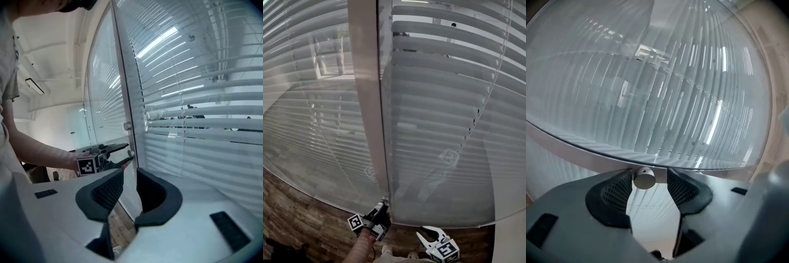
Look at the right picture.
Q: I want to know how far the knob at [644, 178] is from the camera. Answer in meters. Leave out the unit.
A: 0.089
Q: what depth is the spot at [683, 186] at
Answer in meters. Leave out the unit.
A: 0.064
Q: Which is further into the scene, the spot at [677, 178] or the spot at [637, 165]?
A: spot at [637, 165]
